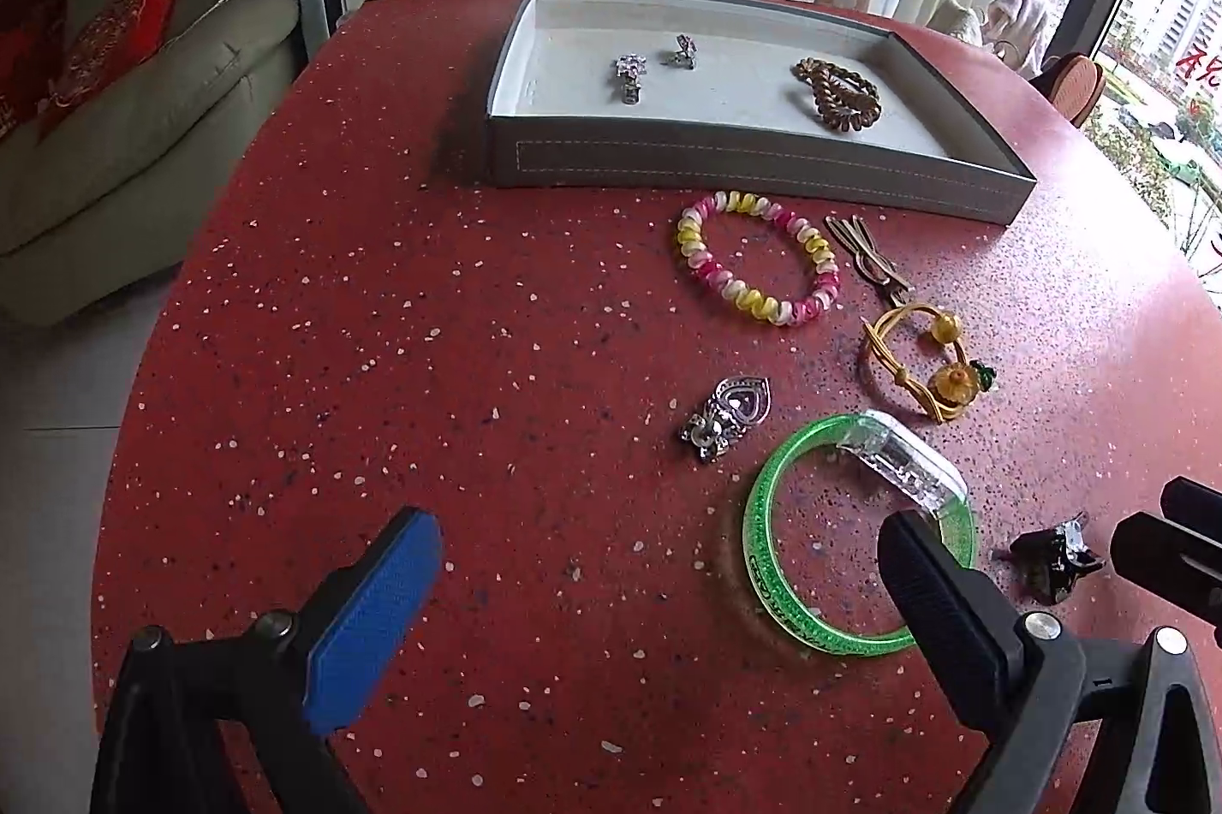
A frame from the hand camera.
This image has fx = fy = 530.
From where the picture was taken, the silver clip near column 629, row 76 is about 11 inches away.
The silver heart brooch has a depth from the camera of 6 inches.
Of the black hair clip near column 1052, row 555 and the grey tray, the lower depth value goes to the black hair clip.
